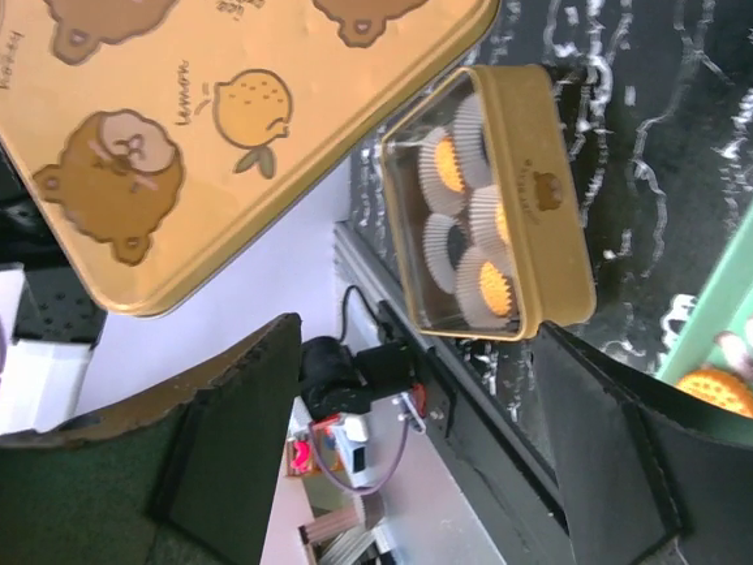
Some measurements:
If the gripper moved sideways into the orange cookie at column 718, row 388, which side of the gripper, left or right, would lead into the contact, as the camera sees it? right
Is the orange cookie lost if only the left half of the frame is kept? yes
